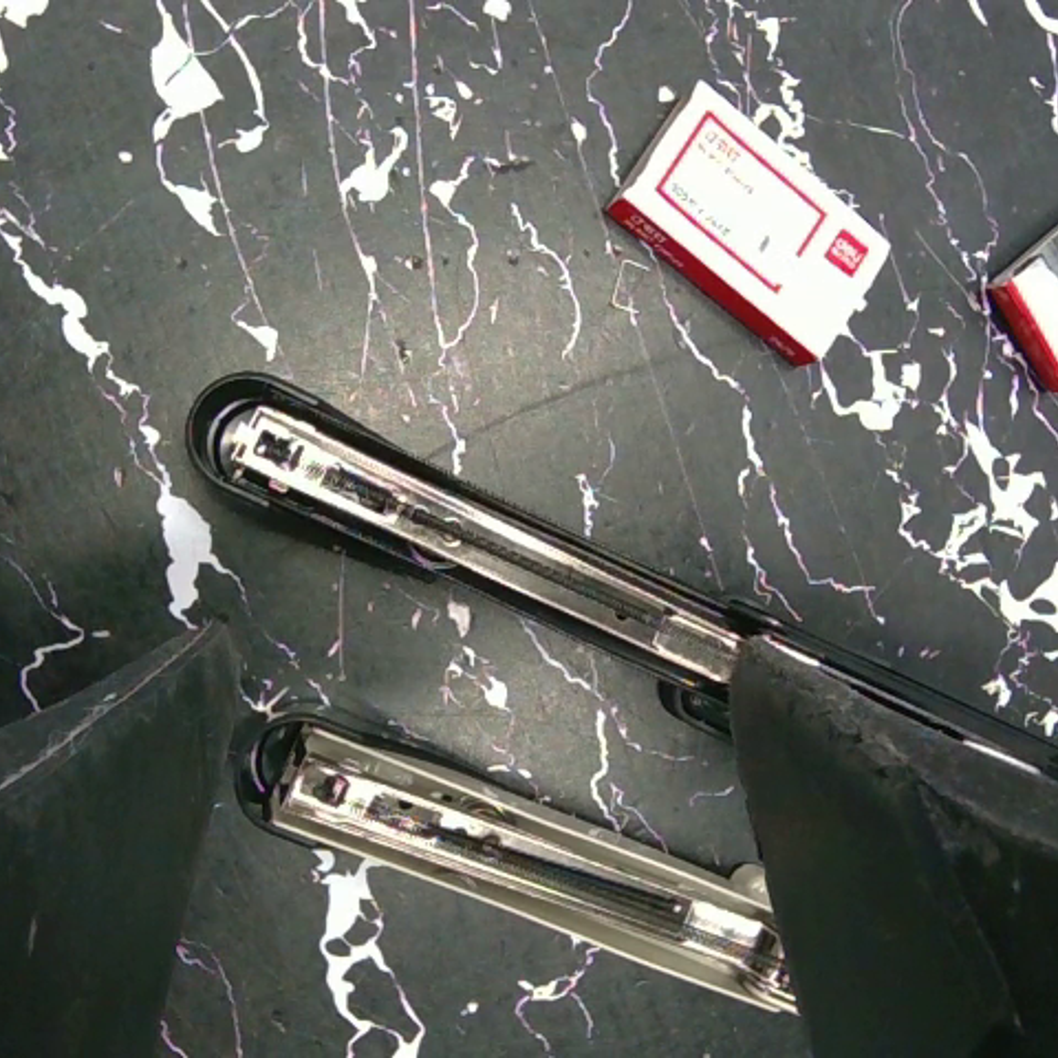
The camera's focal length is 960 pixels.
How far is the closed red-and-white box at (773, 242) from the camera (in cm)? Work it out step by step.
True size ≈ 6.9 cm
Opposite edges: (650, 143), (854, 308)
Apparent size = √((854 - 650)² + (308 - 143)²) = 262 px
Distance = focal length · true size / apparent size = 960 · 6.9 / 262 = 25.3 cm
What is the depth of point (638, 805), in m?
0.25
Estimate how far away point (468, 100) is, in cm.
23.7
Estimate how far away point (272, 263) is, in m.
0.23
